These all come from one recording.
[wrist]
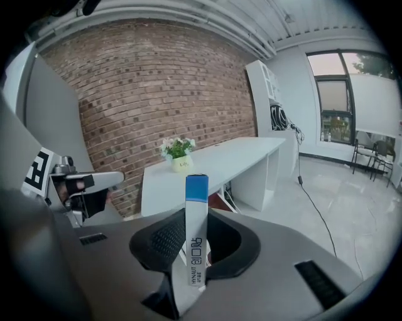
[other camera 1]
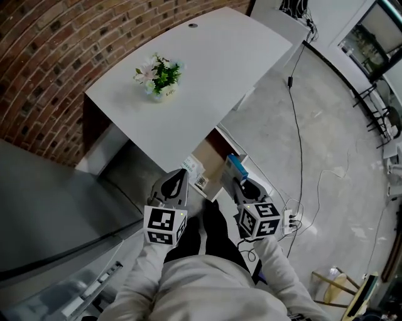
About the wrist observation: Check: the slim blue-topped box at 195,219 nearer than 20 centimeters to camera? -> Yes.
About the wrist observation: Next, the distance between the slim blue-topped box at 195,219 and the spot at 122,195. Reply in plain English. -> A straight line from the slim blue-topped box at 195,219 to the spot at 122,195 would be 91.3 centimeters long.
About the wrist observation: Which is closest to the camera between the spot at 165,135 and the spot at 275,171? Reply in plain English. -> Of the spot at 165,135 and the spot at 275,171, the camera is closer to the spot at 165,135.
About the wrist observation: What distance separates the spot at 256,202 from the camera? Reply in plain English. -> The distance from the camera to the spot at 256,202 is 90.6 centimeters.
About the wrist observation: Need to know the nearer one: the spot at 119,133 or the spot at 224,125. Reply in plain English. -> In the depth comparison of the spot at 119,133 and the spot at 224,125, the closer one is the spot at 119,133.
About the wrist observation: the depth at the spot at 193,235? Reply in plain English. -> The distance between the lens and the spot at 193,235 is 9.0 centimeters.
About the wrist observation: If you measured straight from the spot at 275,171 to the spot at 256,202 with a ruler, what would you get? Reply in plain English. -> The straight-line distance between the spot at 275,171 and the spot at 256,202 is 40.1 centimeters.
